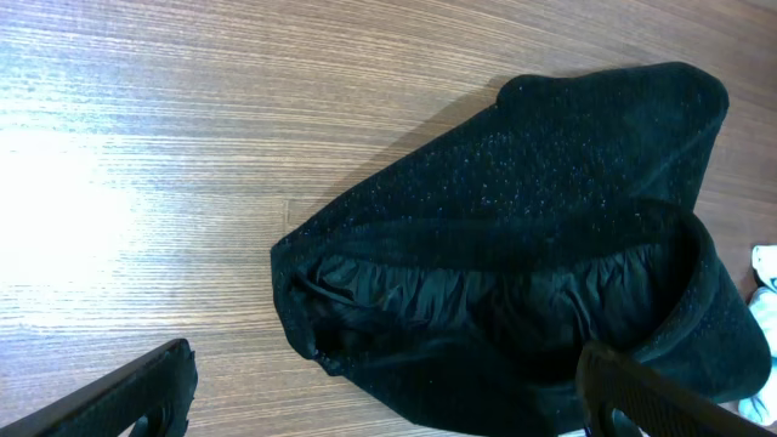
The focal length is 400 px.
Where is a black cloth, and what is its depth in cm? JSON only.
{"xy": [519, 247], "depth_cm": 31.7}
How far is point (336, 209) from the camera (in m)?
0.303
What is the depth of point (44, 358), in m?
0.257
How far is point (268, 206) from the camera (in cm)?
30.4
